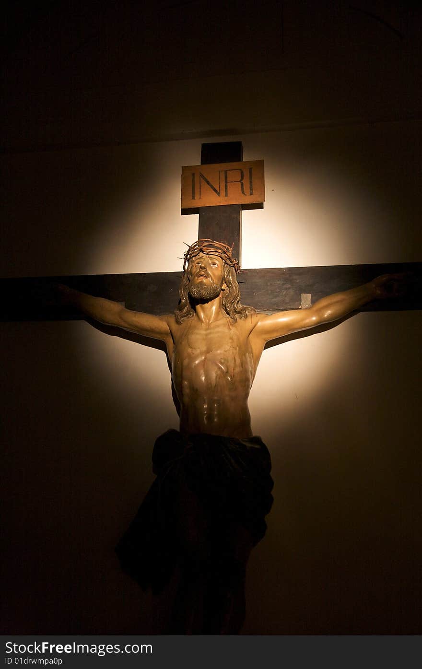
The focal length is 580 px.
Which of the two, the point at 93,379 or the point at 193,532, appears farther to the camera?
the point at 93,379

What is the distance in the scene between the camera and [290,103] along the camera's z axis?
3.41 m

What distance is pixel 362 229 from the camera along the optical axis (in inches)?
125

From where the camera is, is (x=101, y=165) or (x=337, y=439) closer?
(x=337, y=439)

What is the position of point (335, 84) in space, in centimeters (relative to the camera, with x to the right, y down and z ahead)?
(72, -144, 338)

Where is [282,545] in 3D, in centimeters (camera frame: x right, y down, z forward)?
(35, 105, 290)

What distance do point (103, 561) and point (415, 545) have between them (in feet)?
5.10

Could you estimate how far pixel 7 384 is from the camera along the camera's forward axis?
10.9 ft

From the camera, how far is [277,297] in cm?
307

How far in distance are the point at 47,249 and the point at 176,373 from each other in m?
1.24

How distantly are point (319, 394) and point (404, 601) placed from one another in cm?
104

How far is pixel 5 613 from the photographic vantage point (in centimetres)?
300

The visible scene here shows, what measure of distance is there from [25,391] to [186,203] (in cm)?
140

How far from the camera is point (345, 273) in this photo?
119 inches

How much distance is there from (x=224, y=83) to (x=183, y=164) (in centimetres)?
56

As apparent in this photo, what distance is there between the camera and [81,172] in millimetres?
3561

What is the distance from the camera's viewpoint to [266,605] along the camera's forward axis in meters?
2.84

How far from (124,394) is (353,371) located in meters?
1.23

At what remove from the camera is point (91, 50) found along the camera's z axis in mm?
3709

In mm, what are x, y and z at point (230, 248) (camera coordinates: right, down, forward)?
(103, -454, 3090)

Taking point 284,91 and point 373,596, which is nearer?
point 373,596
